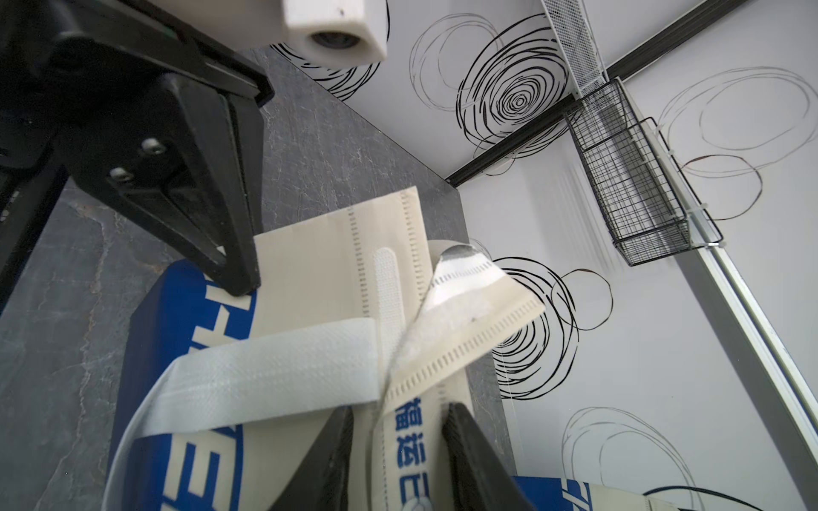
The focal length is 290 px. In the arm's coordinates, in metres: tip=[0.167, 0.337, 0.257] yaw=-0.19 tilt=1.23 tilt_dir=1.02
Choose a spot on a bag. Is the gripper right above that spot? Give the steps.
Bag: at (310, 266)
Where the gripper would land: (402, 417)
Offset right in the picture ≈ -0.032 m
Offset up in the picture ≈ 0.052 m
Picture right, in the arm's axes = (cos(yaw), sin(yaw)) = (cos(-0.19), sin(-0.19)) = (0.982, -0.189)
Picture up, in the arm's axes = (-sin(yaw), cos(yaw)) = (0.189, 0.982)
Move = offset right × picture right + offset up × picture up = -0.032 × (0.982, -0.189) + 0.052 × (0.189, 0.982) = (-0.022, 0.057) m
Goal = tip + move = (0.167, 0.337) + (-0.022, 0.057) = (0.145, 0.394) m
Length of the move = √((-0.022)² + 0.057²) = 0.061 m
Lined up (within 0.02 m)? 0.061 ≥ 0.02, so no
